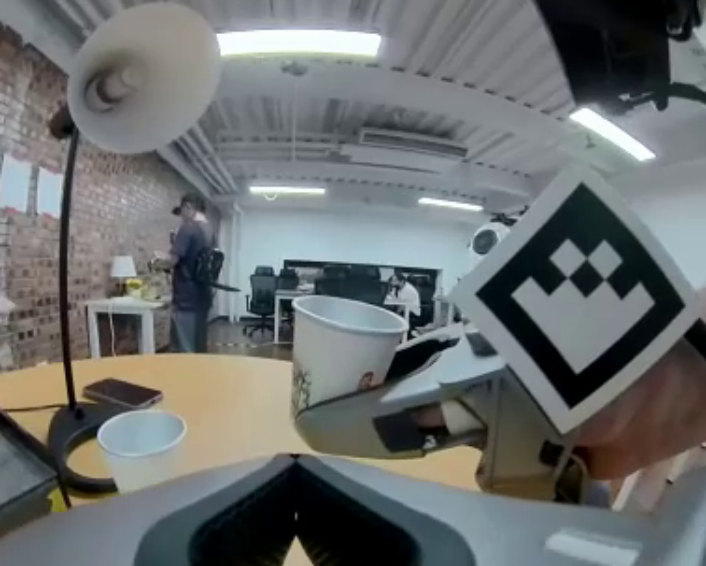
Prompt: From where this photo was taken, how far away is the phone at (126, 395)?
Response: 34.2 cm

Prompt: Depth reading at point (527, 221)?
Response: 8.3 cm

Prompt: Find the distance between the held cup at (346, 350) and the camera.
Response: 14.9 cm

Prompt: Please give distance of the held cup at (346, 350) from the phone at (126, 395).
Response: 43.7 cm

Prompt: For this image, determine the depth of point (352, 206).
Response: 477.8 cm

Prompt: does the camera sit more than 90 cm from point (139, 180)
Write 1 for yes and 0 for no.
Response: 1

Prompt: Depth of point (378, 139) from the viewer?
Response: 323.5 cm

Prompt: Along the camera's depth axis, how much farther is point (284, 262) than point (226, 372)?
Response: 403.0 cm

